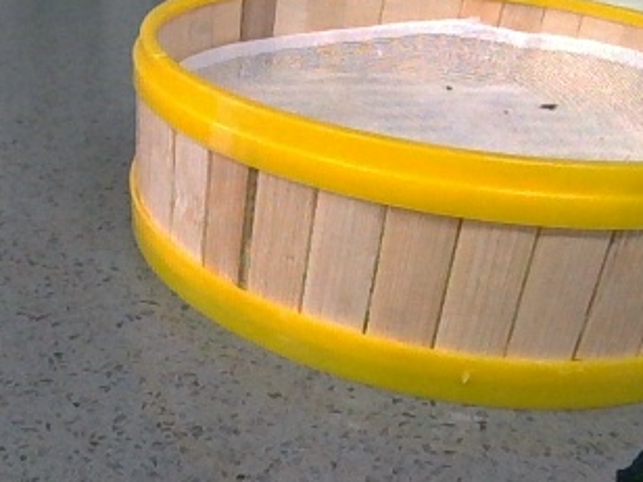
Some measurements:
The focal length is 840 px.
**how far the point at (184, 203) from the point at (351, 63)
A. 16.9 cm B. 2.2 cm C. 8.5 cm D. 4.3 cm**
A

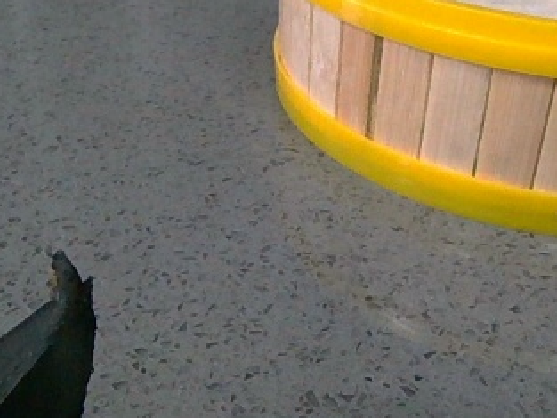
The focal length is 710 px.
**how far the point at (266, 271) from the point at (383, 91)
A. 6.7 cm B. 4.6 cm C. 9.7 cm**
A

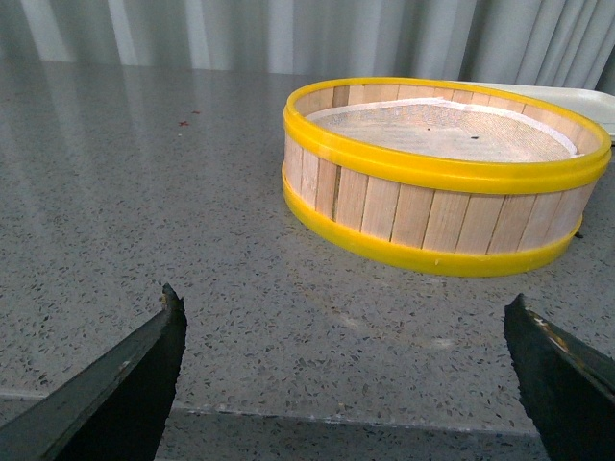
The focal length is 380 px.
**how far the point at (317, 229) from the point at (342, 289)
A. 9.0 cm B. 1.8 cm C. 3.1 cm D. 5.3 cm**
D

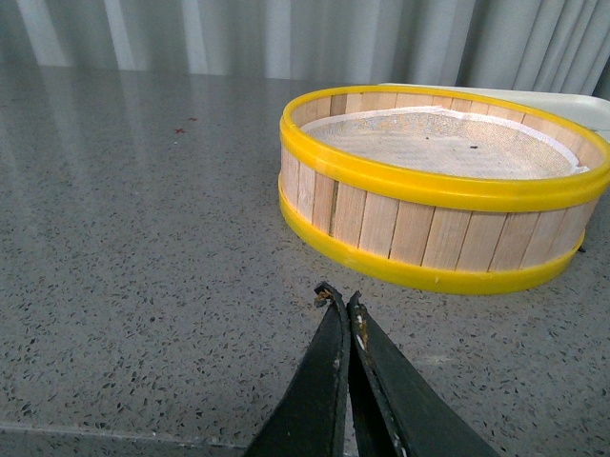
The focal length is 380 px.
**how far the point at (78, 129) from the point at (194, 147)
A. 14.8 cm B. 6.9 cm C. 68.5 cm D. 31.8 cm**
A

